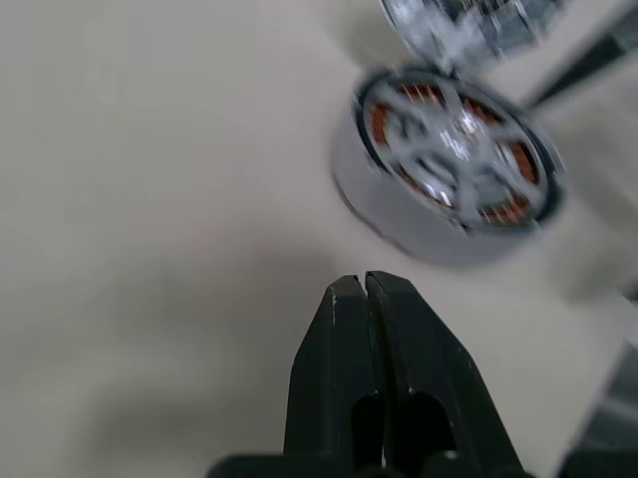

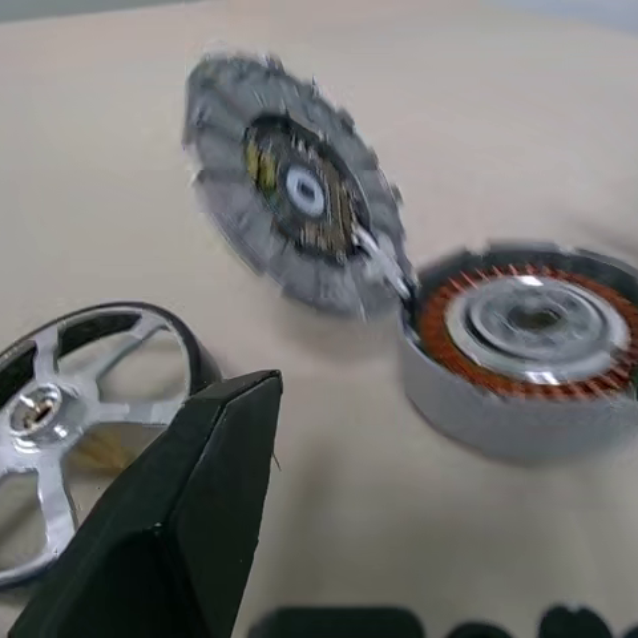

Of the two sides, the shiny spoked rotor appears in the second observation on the left.
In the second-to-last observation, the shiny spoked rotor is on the right.
